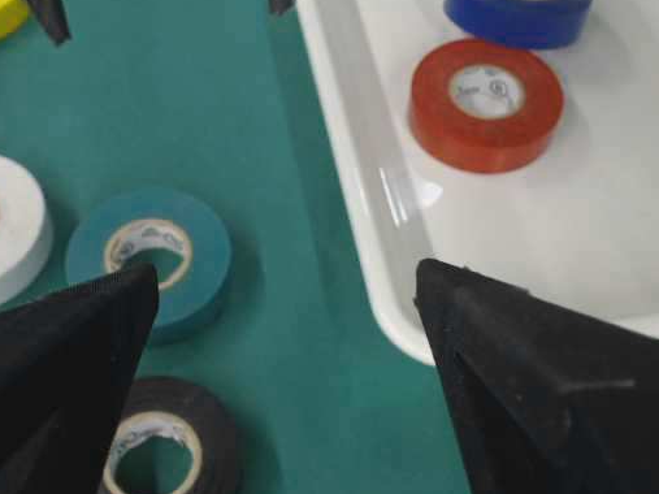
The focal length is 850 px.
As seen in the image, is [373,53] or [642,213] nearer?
[642,213]

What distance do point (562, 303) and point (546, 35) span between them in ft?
0.463

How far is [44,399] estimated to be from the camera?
0.109 metres

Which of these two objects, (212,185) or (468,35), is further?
(468,35)

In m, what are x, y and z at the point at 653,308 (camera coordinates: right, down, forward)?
(0.143, 0.027, 0.380)

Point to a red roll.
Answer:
(486,103)

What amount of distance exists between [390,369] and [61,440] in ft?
0.801

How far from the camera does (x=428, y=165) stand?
417 mm

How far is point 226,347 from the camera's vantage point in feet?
1.176

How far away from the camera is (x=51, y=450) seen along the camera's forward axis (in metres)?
0.121

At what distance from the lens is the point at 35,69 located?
1.448ft

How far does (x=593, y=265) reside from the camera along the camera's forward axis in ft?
1.280

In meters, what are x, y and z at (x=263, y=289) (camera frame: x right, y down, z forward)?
(-0.030, 0.019, 0.375)

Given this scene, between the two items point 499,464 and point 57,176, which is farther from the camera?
point 57,176

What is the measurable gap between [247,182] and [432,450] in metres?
0.154

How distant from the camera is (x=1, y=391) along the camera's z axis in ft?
0.311

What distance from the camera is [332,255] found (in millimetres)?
386

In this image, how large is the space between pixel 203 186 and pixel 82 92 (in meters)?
0.089
